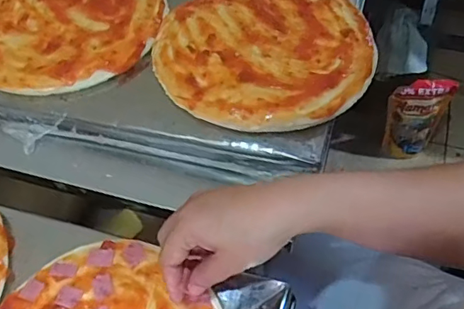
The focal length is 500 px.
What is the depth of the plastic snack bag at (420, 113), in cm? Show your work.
Edges: (430, 77), (394, 158)
Actual span ≈ 21.8 cm
Span in the image = √((430 − 394)² + (158 − 77)²) = 89 px
Depth = focal length × actual span / span in the image = 500 × 21.8 / 89 = 122.5 cm
